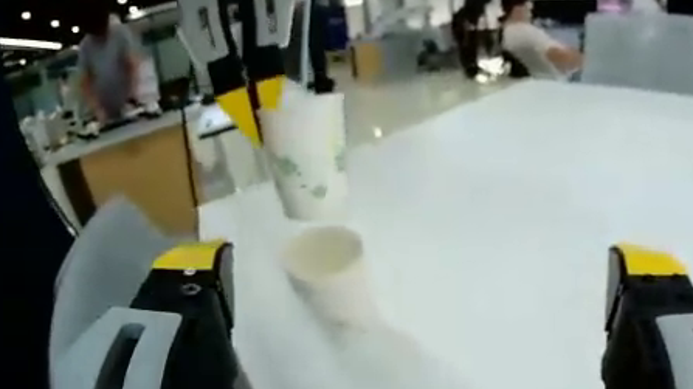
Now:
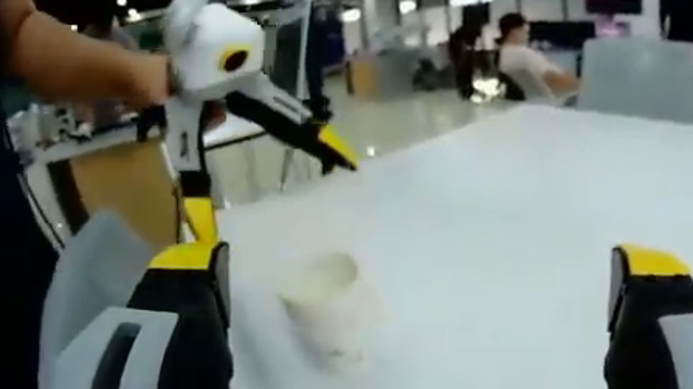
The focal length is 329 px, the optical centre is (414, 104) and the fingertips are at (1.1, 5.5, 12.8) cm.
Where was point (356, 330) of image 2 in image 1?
[361, 305]
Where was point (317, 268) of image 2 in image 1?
[322, 244]
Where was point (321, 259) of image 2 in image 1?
[327, 235]
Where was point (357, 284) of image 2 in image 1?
[362, 260]
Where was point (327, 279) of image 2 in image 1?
[333, 255]
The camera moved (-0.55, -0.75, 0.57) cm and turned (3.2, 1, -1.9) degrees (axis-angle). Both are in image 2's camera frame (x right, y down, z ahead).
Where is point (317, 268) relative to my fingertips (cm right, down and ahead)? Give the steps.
Same point in image 1: (322, 244)
Lens distortion: too large to triangulate
Estimated depth: about 24.6 cm
Right of the camera: about -8.3 cm
Down from the camera: about 14.0 cm
Offset = (right, down, depth) - fingertips = (-8.3, 14.0, 24.6) - (1.1, 5.5, 12.8) = (-9.4, 8.5, 11.8) cm
Between the fingers? no
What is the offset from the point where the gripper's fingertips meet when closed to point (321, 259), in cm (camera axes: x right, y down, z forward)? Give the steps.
Same point in image 1: (327, 235)
Lens distortion: too large to triangulate
Estimated depth: about 25.9 cm
Right of the camera: about -8.2 cm
Down from the camera: about 13.7 cm
Offset = (right, down, depth) - fingertips = (-8.2, 13.7, 25.9) - (1.1, 5.5, 12.8) = (-9.3, 8.2, 13.1) cm
Between the fingers? no
